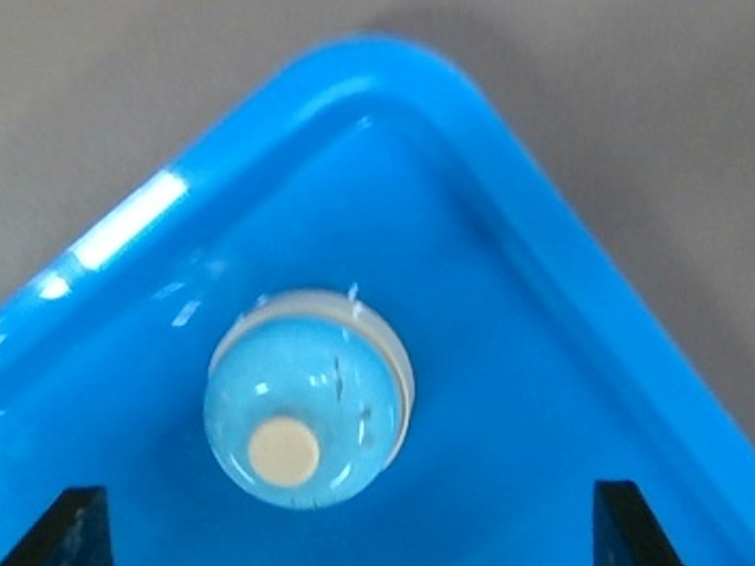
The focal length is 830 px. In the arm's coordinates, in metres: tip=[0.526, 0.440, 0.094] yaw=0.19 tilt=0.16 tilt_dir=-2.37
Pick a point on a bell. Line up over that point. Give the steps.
Bell: at (309, 409)
Where the gripper would land: (408, 327)
Error right in the image ≈ -0.023 m
Error up in the image ≈ -0.011 m
Image right, in the arm's axes = (cos(yaw), sin(yaw)) = (cos(0.19), sin(0.19)) = (0.982, 0.189)
Image up, in the arm's axes = (-sin(yaw), cos(yaw)) = (-0.189, 0.982)
Move = error right × image right + error up × image up = -0.023 × (0.982, 0.189) + (-0.011) × (-0.189, 0.982) = (-0.021, -0.015) m
New position = tip + move = (0.526, 0.440) + (-0.021, -0.015) = (0.505, 0.425) m
Length of the move = √((-0.021)² + (-0.015)²) = 0.026 m
Lined up to begin with (within 0.02 m)? 0.026 ≥ 0.02, so no
